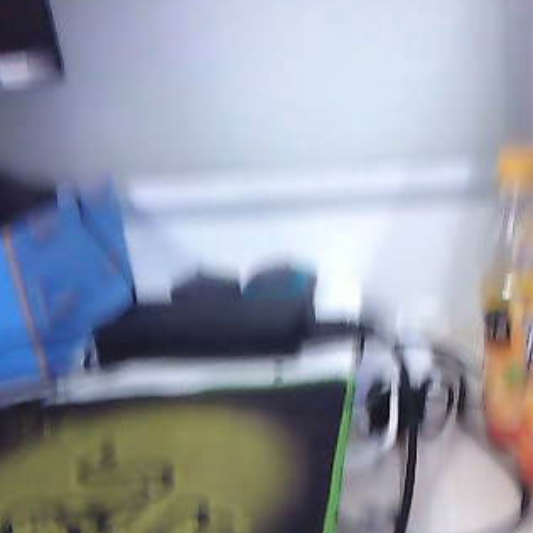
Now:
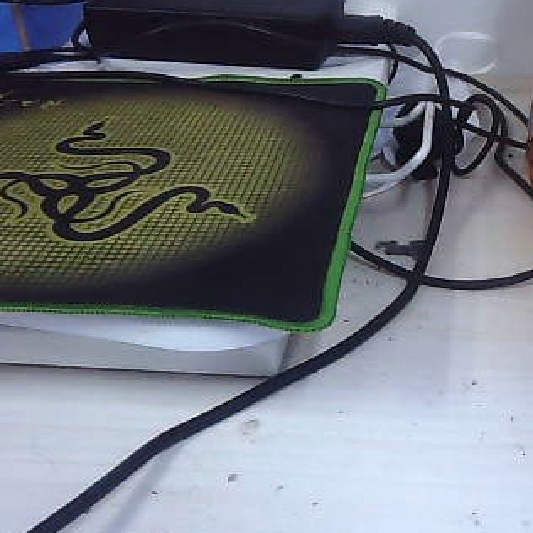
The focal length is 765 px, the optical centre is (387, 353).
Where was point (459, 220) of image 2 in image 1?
[430, 477]
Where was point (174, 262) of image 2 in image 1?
out of view
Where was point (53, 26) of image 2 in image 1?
[65, 355]
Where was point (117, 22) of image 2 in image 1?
[121, 349]
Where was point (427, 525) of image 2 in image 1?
out of view
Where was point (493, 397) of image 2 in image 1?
out of view
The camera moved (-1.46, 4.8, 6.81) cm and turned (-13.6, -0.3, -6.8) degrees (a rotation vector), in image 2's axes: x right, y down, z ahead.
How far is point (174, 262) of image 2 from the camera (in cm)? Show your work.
In image 1: out of view, so can't triangulate
Depth: about 30.1 cm
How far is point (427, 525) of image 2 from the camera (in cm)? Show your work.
In image 1: out of view, so can't triangulate
Depth: about 27.5 cm
